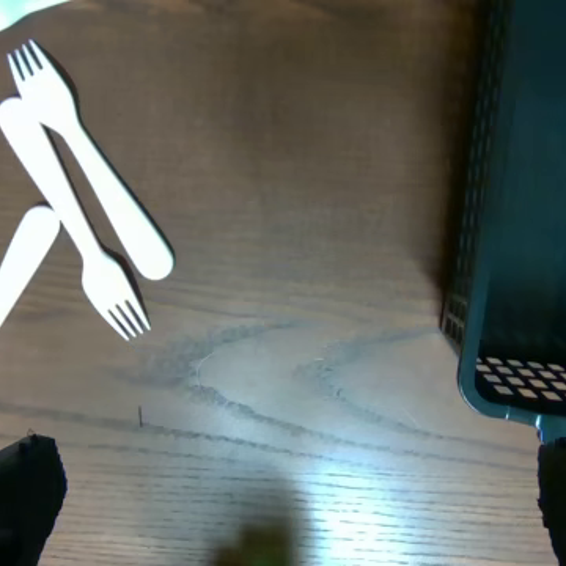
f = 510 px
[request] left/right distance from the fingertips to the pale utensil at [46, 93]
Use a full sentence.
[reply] To be in line with the pale utensil at [46, 93], the fingertips should slide 148 mm to the left.
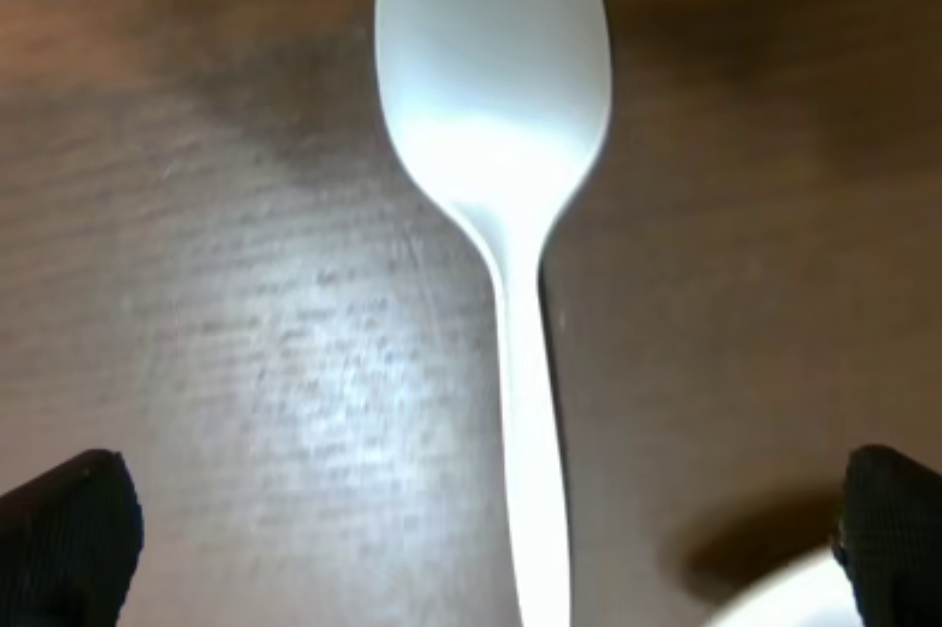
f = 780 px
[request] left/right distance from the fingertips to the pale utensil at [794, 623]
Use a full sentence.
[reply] To be in line with the pale utensil at [794, 623], the fingertips should slide 69 mm to the right.
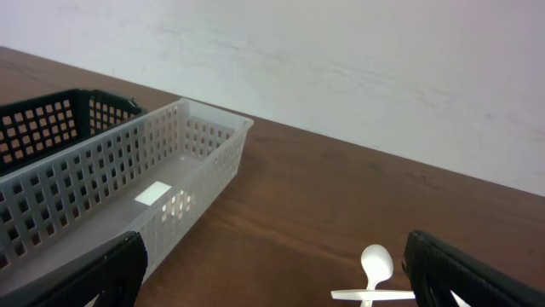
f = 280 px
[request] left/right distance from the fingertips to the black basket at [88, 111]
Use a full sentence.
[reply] To be in line with the black basket at [88, 111], the fingertips should slide 264 mm to the left.
